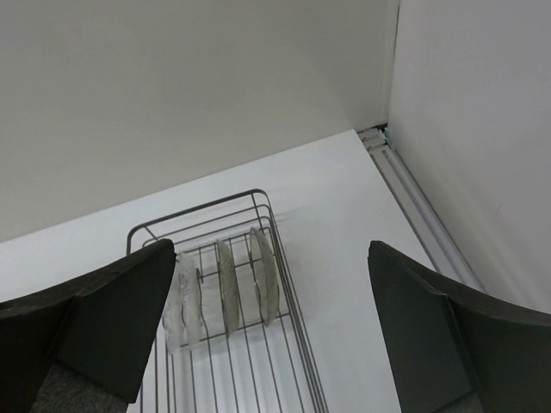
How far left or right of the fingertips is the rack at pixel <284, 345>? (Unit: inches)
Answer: Probably 0.3 inches to the right.
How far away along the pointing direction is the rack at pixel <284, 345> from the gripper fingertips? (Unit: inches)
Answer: 3.5 inches.
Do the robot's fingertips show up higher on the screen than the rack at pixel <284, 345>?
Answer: Yes.
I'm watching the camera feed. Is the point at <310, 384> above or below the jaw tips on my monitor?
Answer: In the picture, the point at <310, 384> is below the jaw tips.
